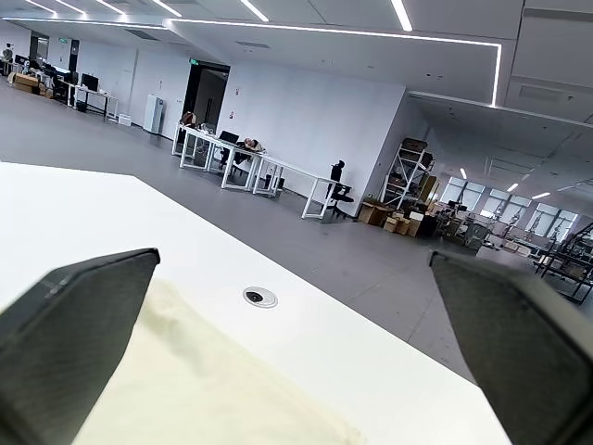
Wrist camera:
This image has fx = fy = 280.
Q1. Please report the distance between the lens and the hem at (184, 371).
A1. Somewhere near 26.7 centimetres.

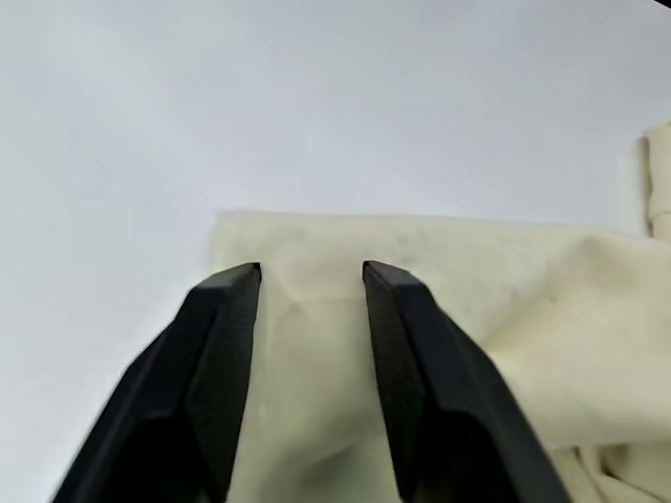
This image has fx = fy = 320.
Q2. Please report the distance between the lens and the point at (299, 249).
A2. Somewhere near 10.7 centimetres.

